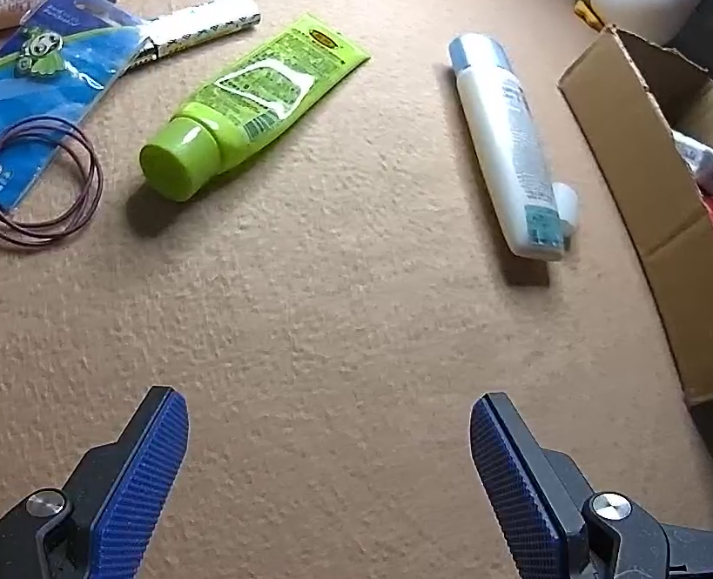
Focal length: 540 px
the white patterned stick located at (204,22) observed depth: 9.4 in
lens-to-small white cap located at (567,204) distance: 11.4 in
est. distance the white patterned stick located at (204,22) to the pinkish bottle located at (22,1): 3.7 in
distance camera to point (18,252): 6.7 in
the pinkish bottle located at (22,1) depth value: 7.5 in
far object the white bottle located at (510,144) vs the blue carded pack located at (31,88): the white bottle
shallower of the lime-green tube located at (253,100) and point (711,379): the lime-green tube located at (253,100)
